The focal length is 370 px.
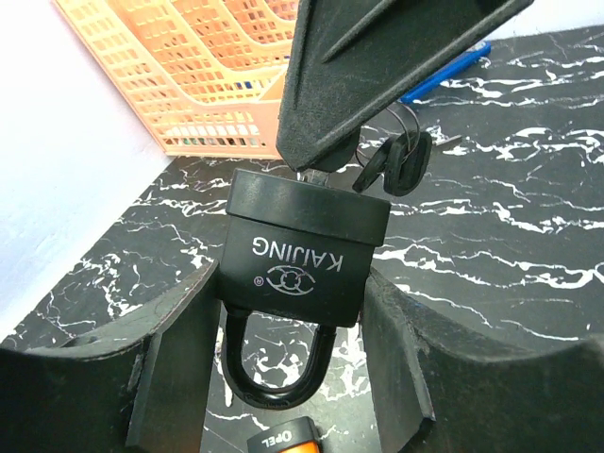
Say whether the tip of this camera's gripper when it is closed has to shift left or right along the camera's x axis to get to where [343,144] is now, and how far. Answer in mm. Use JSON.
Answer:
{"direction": "right", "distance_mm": 19}

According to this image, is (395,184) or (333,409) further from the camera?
(333,409)

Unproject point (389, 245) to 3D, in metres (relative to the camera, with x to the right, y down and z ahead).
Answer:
(0.087, 0.015, 0.341)

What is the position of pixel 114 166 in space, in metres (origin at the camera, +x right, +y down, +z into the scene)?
(-0.279, -0.097, 0.569)

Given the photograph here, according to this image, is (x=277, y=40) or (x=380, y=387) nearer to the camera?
(x=380, y=387)

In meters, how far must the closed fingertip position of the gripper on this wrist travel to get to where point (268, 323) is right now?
0.194

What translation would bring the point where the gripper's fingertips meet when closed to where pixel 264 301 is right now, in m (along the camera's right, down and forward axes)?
(-0.009, 0.006, -0.022)

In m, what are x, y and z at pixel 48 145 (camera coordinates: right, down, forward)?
(-0.330, -0.111, 0.490)

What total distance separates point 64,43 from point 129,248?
0.291 metres

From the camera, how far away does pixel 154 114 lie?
577 millimetres

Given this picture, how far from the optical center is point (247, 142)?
1.699 feet

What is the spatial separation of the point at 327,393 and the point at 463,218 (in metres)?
0.193

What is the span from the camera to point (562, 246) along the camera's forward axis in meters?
0.281

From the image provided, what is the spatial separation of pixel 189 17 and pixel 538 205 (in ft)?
1.916

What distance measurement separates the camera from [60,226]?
1.678 feet

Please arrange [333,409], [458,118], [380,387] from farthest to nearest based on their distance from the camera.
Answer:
1. [458,118]
2. [333,409]
3. [380,387]

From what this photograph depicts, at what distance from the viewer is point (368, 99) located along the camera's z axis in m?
0.117

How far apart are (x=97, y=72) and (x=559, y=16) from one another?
0.645m

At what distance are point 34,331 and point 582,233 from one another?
57.6 cm

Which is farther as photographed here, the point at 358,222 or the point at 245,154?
the point at 245,154

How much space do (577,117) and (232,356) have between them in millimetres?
411

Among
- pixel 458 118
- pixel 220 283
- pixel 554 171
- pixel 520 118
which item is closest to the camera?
pixel 220 283

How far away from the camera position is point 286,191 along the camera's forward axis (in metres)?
0.122

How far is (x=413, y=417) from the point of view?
7.8 cm

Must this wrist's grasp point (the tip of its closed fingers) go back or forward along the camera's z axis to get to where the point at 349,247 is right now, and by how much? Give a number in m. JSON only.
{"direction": "back", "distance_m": 0.025}

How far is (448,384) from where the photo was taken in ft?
0.198

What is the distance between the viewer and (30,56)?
18.24 inches
